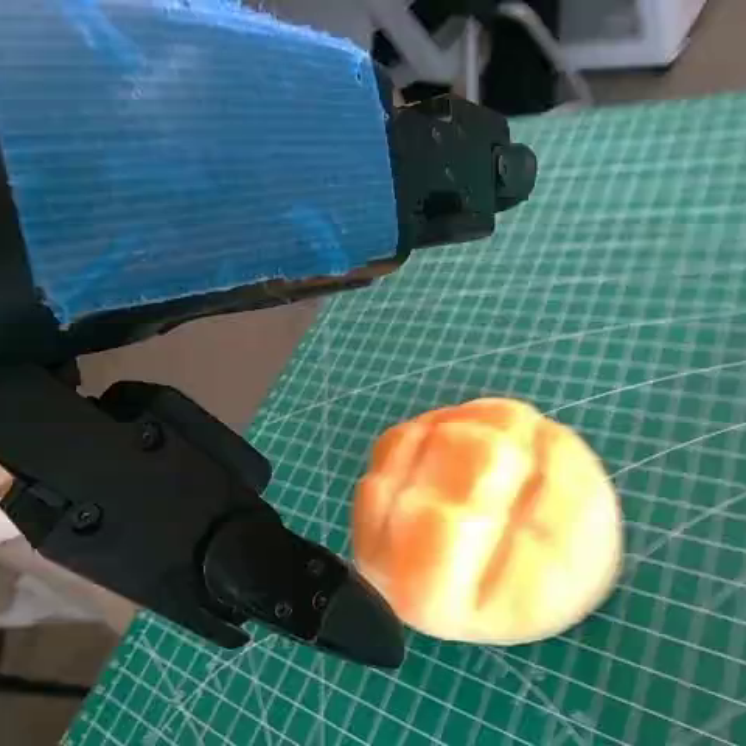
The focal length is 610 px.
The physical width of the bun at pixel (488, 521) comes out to 7.5 cm.
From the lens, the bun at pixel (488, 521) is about 15.6 cm away.
